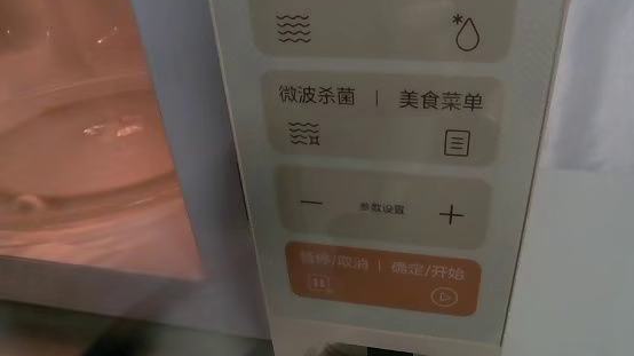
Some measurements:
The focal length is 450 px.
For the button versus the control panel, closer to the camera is the control panel.
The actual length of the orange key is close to 5.8 cm.
